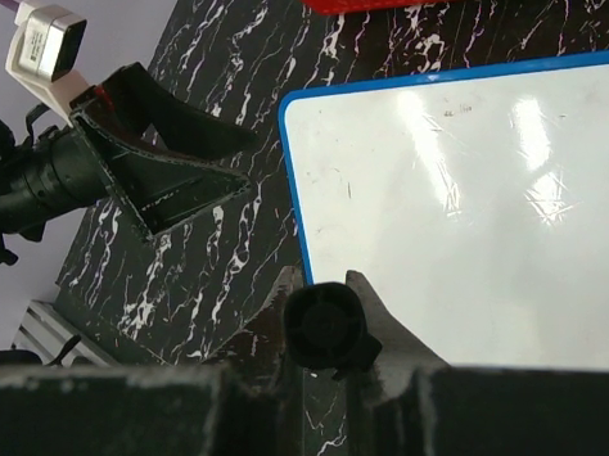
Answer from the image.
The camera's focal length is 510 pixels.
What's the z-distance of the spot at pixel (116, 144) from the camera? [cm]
33.4
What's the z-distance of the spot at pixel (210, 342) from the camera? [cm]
52.7
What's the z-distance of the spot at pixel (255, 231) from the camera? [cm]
53.5
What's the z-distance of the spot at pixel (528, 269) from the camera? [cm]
24.3
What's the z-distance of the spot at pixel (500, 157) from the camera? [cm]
23.9
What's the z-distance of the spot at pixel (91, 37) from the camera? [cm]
78.3
